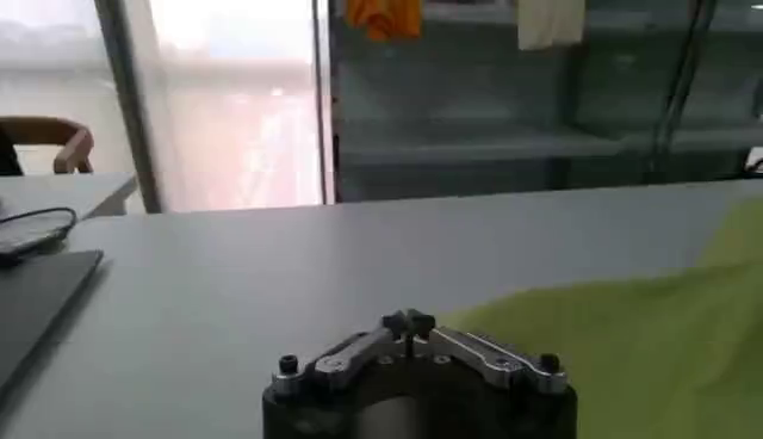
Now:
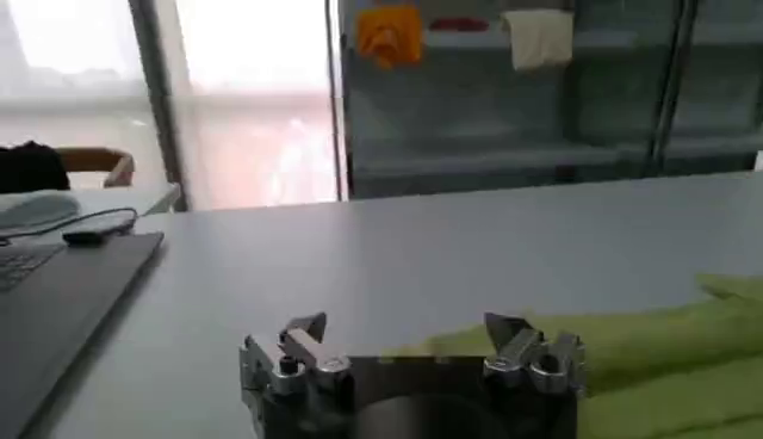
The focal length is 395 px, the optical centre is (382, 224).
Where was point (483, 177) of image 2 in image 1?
[476, 163]
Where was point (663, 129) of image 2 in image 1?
[671, 121]
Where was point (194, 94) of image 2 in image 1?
[162, 58]
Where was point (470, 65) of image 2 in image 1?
[468, 40]
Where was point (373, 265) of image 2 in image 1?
[369, 309]
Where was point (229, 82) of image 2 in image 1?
[202, 47]
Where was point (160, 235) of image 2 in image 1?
[97, 254]
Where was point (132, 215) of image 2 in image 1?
[70, 218]
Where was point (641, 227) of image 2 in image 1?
[683, 256]
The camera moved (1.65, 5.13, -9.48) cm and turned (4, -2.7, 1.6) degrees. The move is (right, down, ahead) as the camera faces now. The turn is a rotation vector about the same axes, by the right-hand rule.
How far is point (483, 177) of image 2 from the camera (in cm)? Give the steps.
In image 1: (476, 163)
Lens distortion: small
Without the rotation = (476, 163) rotated by (-4, 2.7, -1.6) degrees = (494, 188)
Disparity in x = 494 − 483 = 11 px
Pixels from centre = 494 − 382 = 112 px
Depth = (focal length × move right − pixels from centre × move ahead) ÷ disparity = (395 × 1.65 − 112 × (-9.48)) ÷ 11 = (651.75 − (-1061.76)) ÷ 11 = 1713.51 ÷ 11 = 155.8 cm
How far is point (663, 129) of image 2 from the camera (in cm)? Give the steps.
In image 1: (671, 121)
Lens distortion: small
Without the rotation = (671, 121) rotated by (-4, 2.7, -1.6) degrees = (693, 138)
Disparity in x = 693 − 663 = 30 px
Pixels from centre = 693 − 382 = 311 px
Depth = (focal length × move right − pixels from centre × move ahead) ÷ disparity = (395 × 1.65 − 311 × (-9.48)) ÷ 30 = (651.75 − (-2948.28)) ÷ 30 = 3600.03 ÷ 30 = 120.0 cm
